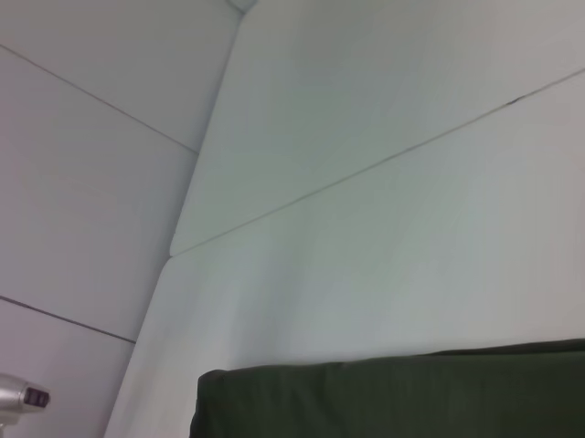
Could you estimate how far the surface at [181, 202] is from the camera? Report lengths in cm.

111.5 cm, roughly.

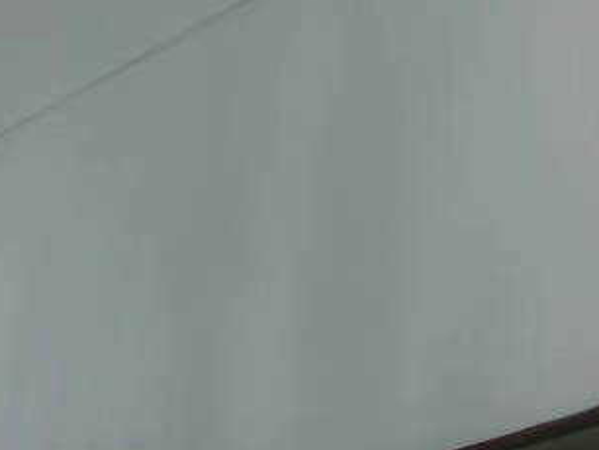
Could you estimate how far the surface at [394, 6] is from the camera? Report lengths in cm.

47.8 cm, roughly.

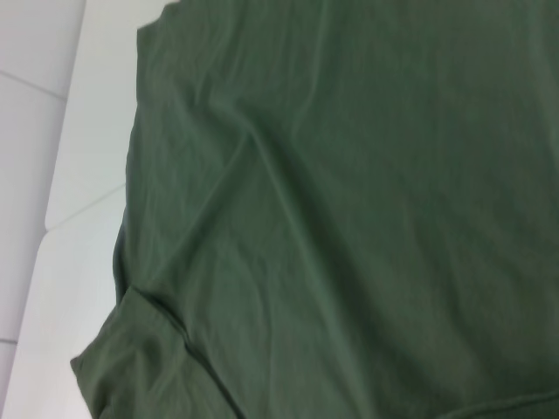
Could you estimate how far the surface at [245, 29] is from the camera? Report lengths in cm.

50.1 cm, roughly.

